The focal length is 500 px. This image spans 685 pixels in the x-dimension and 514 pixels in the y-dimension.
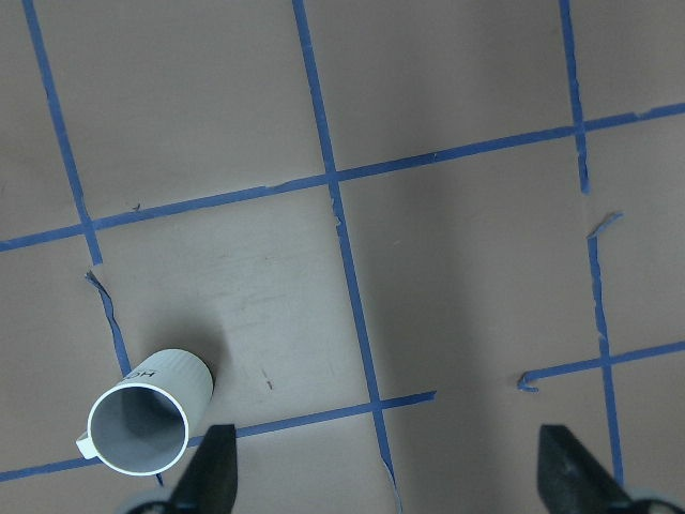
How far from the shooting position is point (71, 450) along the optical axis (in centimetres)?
51.1

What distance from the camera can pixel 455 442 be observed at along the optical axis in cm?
51.7

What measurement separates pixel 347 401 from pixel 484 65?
350 mm

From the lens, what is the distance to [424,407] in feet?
1.673

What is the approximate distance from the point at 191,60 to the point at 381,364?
1.118 feet

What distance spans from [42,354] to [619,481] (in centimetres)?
61.2

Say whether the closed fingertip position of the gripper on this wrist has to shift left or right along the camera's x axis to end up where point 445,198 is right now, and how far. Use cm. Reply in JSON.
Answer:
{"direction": "right", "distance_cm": 8.4}

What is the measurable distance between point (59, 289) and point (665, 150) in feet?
1.963

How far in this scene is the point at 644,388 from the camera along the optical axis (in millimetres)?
511

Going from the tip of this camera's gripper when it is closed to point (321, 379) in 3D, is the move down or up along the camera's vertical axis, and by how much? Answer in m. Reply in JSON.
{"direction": "down", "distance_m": 0.065}

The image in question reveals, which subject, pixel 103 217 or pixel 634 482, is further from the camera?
pixel 634 482

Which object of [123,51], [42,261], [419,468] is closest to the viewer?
[123,51]

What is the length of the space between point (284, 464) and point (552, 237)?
14.03 inches

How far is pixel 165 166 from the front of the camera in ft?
1.527

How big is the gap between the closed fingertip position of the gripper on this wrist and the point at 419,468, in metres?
0.401

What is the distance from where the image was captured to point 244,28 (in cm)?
44.7

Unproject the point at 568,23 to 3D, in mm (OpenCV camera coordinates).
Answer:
(204, -216, 453)

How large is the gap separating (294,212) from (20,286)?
10.87 inches

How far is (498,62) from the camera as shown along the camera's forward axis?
0.457 meters

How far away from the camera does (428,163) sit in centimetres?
47.0

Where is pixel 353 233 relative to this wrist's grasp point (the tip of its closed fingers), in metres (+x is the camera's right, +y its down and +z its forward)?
(-0.004, -0.082, 0.319)

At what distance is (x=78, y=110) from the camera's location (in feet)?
1.494

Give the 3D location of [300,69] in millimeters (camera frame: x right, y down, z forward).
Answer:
(-41, -174, 454)

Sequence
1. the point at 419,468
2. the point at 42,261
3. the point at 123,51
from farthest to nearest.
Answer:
the point at 419,468 > the point at 42,261 > the point at 123,51

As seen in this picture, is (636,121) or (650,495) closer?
(636,121)

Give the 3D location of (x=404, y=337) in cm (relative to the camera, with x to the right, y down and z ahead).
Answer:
(5.9, 7.9, 49.7)

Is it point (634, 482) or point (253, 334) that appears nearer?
point (253, 334)
